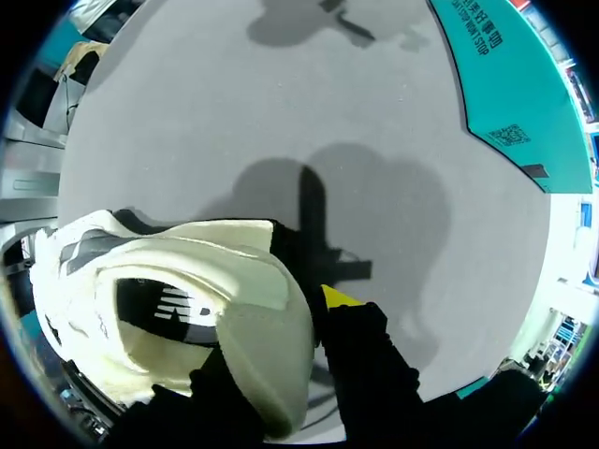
Give the 3D distance separating pixel (x=156, y=129) and pixel (x=434, y=357). I need it in millimeters.
~405 mm
How far does pixel (x=300, y=65) sit from pixel (x=394, y=92)? I need it in millimeters.
~88 mm
Please compute the straight-line distance between pixel (x=400, y=310) and pixel (x=157, y=215). I need it in millimeters.
~239 mm
how far away is pixel (x=422, y=108) from the camera in this shot
I need it in millimeters.
~142 mm
What's the depth to pixel (x=434, y=357)? I need it in millimeters.
~158 mm
Please tell me the depth of pixel (x=300, y=65) as seen from the camera. I need it in millimeters.
~140 mm
camera to pixel (x=157, y=215) distance pls
I need it in millimeters.
~146 mm
Determine whether pixel (x=394, y=92) is positioned at a distance of less than 60 mm from the camera.
nope
